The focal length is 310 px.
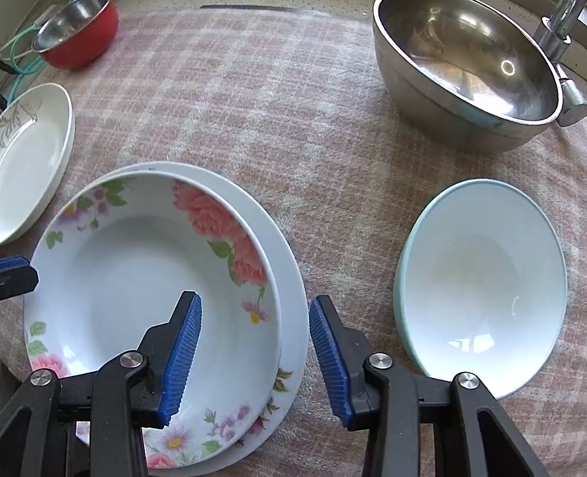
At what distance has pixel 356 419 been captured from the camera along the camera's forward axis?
0.224ft

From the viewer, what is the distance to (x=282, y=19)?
0.827 ft

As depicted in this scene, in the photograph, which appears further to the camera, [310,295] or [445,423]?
[310,295]

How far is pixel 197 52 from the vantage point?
0.791 ft

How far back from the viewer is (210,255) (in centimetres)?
16.9

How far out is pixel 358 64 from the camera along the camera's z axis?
0.228 m

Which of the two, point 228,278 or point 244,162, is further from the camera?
point 244,162

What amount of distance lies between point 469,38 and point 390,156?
0.128m

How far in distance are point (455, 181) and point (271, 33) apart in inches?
8.16

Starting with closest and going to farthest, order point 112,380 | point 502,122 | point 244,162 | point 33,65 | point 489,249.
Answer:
point 112,380, point 502,122, point 489,249, point 244,162, point 33,65

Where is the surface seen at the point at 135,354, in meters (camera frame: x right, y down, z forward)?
(-0.043, 0.033, 0.074)

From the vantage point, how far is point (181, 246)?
0.177 metres

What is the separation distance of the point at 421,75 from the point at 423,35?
0.086m

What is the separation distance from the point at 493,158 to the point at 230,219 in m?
0.202

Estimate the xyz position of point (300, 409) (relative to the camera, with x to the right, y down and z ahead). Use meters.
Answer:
(0.007, 0.103, 0.167)

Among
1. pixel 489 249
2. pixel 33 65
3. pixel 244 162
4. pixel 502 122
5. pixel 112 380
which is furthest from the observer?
pixel 33 65

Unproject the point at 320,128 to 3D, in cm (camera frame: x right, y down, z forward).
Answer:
(2.1, -7.7, 21.1)

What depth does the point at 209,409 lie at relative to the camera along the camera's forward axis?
14.6 cm

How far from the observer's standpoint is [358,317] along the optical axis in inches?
7.08

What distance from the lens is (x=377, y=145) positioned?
205mm

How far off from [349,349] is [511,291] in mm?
127

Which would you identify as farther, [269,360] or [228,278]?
[228,278]

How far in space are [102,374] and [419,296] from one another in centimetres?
13.2
